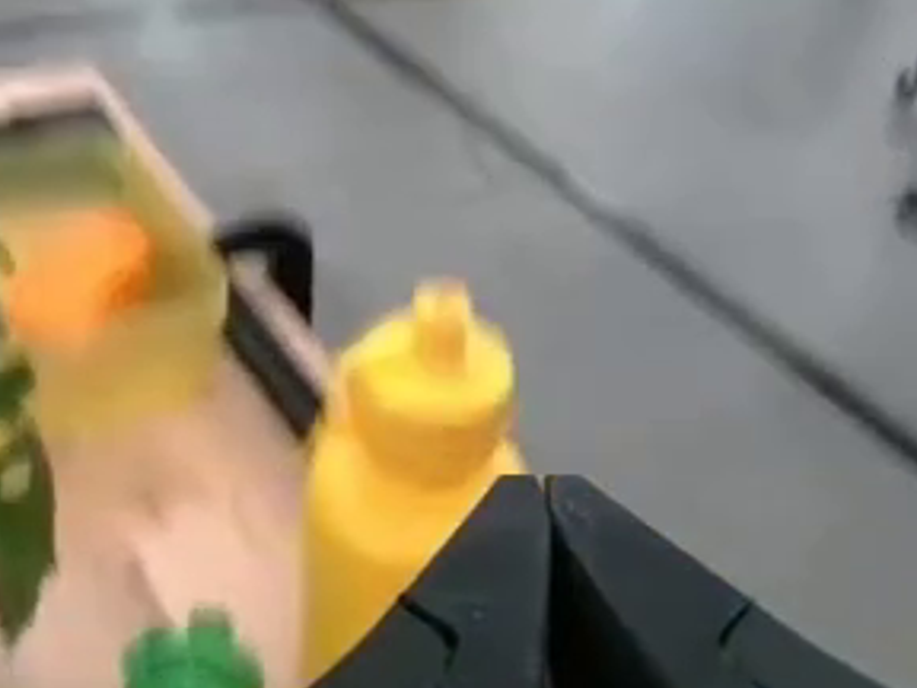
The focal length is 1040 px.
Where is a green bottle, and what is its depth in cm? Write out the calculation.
Pixel: (192, 667)
Endpoints: (125, 668), (259, 668)
Size in pixels = 259 − 125 = 134 px
Actual size ≈ 4.5 cm
Depth = focal length × actual size ÷ size in pixels = 1040 × 4.5 ÷ 134 = 34.9 cm
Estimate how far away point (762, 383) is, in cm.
202.0
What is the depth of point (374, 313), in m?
2.06
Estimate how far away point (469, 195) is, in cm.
246.9
